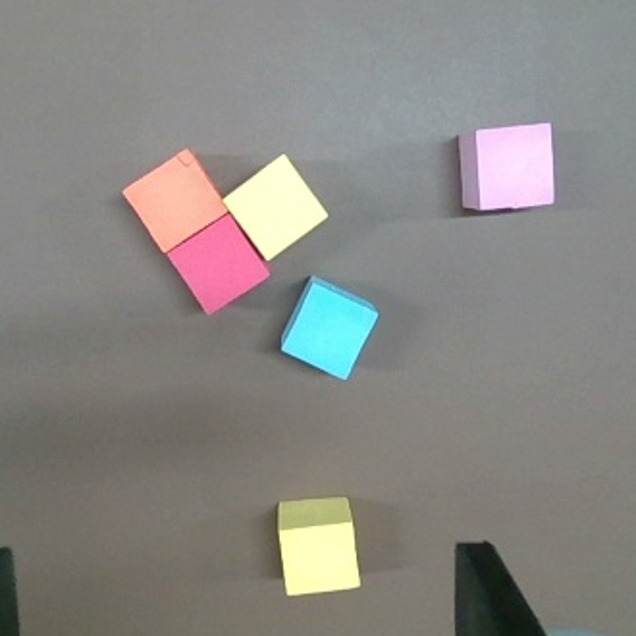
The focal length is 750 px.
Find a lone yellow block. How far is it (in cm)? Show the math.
Position in the image: (318, 546)
Edges: (312, 500), (323, 592)
Size in the image = sqrt((323 - 312)**2 + (592 - 500)**2) = 93 px
Real size ~ 7.7 cm
Distance from the camera = focal length * real size / size in the image = 750 * 7.7 / 93 = 62.1 cm
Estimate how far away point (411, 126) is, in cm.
64.0
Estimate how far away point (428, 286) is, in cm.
65.7
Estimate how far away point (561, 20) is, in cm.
62.8
